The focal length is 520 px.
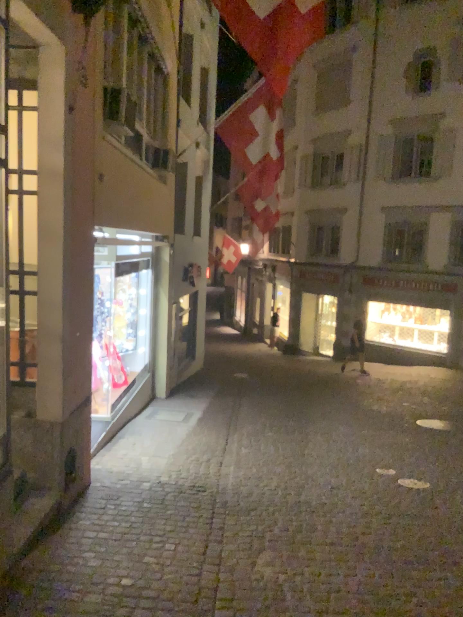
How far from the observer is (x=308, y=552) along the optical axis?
3551 millimetres

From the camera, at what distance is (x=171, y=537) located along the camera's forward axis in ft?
12.1

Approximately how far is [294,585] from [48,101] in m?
3.64

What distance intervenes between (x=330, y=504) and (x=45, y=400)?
249 cm

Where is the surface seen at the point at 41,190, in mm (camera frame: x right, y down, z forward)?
(-1387, -815, 3783)

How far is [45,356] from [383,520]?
292 cm

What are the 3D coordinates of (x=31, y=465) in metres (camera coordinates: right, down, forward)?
(-1.41, 1.16, 3.67)

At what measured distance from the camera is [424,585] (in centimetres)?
317

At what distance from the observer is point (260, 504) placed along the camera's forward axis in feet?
14.3

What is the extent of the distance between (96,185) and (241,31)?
174cm

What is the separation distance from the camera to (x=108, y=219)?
16.1 feet

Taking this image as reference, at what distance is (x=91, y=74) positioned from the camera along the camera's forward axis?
412 cm

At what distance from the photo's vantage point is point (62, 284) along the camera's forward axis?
394 centimetres

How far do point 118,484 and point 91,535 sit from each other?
3.30ft

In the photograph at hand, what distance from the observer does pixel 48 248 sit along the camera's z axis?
3.82 m

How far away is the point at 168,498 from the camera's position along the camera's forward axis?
438 centimetres

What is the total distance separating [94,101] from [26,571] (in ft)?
11.3

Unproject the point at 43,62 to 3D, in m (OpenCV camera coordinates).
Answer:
(-1.32, -1.69, 3.65)
